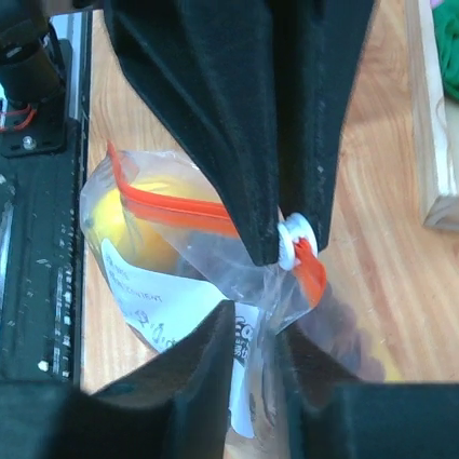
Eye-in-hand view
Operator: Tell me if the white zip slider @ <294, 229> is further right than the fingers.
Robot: yes
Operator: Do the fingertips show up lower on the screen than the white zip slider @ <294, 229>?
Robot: yes
